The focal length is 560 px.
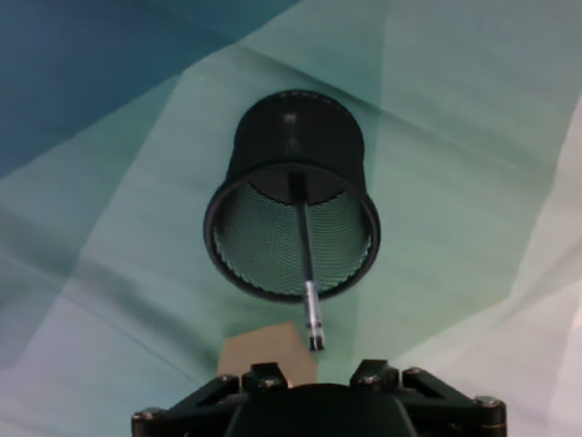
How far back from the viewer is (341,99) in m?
0.342

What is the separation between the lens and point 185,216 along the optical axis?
0.398 m

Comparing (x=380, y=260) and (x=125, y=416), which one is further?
(x=125, y=416)

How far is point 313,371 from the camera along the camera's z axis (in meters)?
0.466

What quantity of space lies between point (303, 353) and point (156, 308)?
122 mm

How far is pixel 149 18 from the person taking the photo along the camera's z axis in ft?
1.049

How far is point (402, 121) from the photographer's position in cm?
34.8

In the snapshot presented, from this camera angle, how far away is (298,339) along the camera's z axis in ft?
1.495

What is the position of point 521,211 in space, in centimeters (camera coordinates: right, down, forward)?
(16.1, -0.5, 38.3)

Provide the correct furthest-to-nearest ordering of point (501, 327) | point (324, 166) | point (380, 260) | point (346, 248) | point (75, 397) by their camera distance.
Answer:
point (75, 397)
point (501, 327)
point (380, 260)
point (346, 248)
point (324, 166)

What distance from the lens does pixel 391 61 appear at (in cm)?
32.7

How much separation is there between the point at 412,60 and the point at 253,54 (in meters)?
0.093

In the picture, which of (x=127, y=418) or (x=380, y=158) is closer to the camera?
(x=380, y=158)

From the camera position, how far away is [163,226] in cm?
40.4

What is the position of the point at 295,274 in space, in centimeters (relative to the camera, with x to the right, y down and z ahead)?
(0.3, 3.3, 32.7)

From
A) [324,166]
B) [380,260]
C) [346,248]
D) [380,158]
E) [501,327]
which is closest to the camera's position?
[324,166]

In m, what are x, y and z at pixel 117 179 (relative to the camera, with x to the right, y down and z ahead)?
(-0.116, -0.026, 0.383)

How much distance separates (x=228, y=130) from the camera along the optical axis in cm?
35.8

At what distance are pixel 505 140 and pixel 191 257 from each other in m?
0.234

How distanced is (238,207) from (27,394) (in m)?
0.314

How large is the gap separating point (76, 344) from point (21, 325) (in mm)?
44

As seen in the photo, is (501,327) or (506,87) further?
(501,327)

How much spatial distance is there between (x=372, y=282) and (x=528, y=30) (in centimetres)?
20.5
